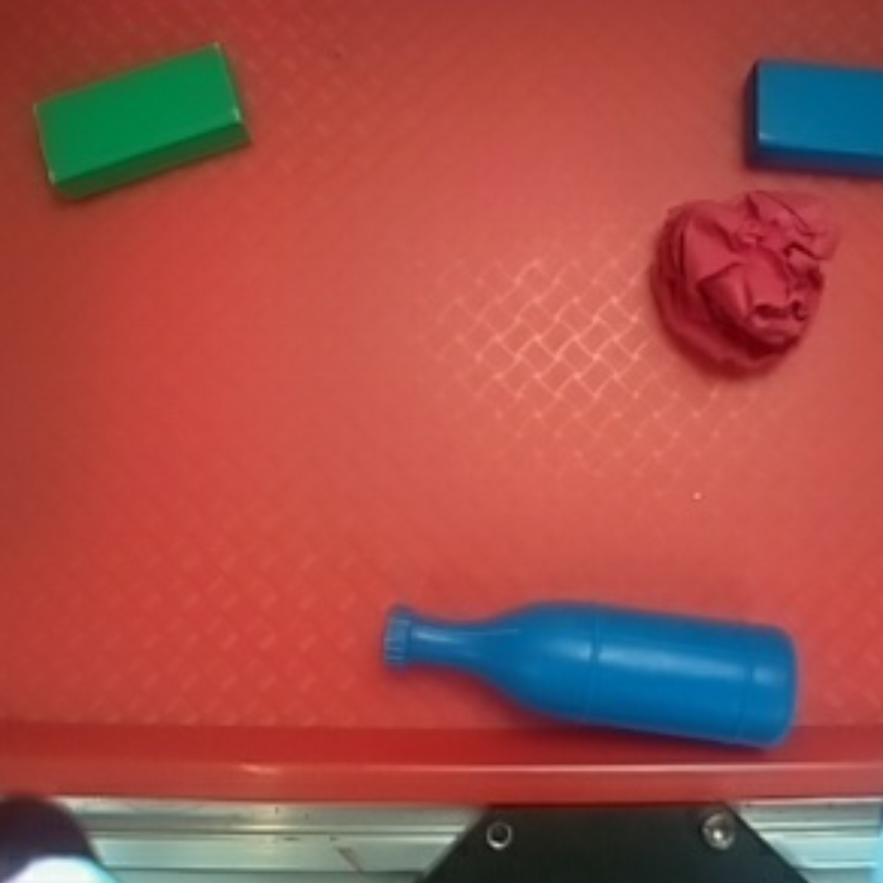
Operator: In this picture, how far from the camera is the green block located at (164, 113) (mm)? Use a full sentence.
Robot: The range from the camera to the green block located at (164, 113) is 298mm.
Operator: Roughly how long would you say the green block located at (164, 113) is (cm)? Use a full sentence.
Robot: Measured end to end, the green block located at (164, 113) is approximately 6.1cm.
